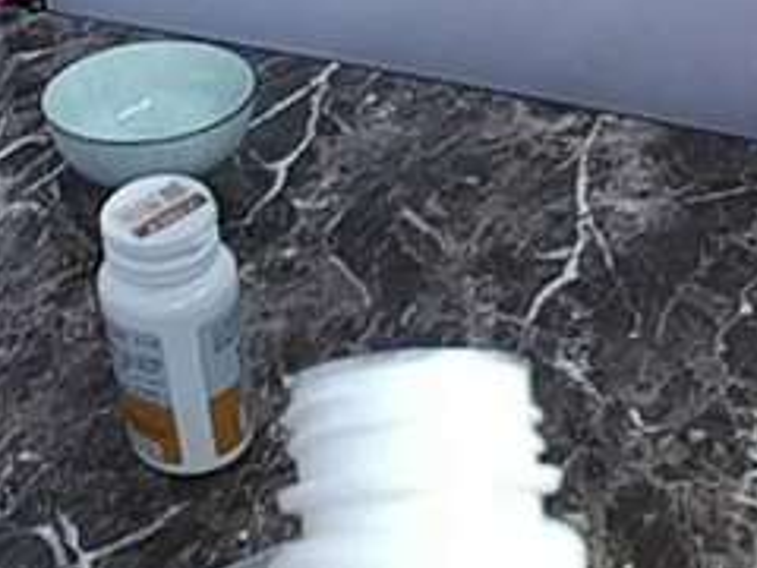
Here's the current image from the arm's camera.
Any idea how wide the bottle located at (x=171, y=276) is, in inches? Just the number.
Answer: 1.8
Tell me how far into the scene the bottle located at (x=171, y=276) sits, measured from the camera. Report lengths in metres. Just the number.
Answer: 0.350
